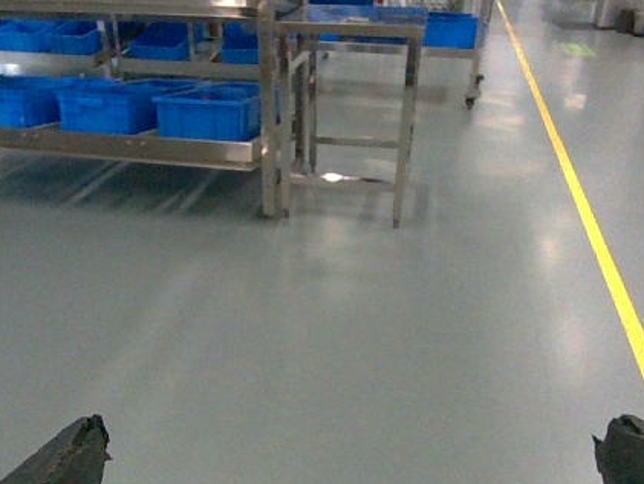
Looking at the spot at (x=609, y=474) and the spot at (x=190, y=132), the camera sits closer to the spot at (x=609, y=474).
The depth of the spot at (x=224, y=147) is 2.36 m.
From the spot at (x=609, y=474) to the spot at (x=224, y=147) it is 2.33 m.
The depth of the spot at (x=276, y=123) exceeds that of the spot at (x=632, y=444) by 2.36 m.
From the lens, the spot at (x=87, y=443) is about 0.09 m away.
The distance of the spot at (x=87, y=443) from the spot at (x=190, y=132) is about 2.38 m.
